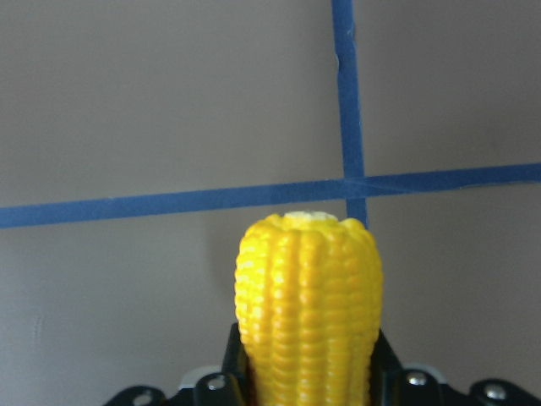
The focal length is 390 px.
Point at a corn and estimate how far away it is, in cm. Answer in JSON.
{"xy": [308, 279], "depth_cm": 11.8}
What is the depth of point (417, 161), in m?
0.19
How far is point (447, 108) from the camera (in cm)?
18.8
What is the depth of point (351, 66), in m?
0.18
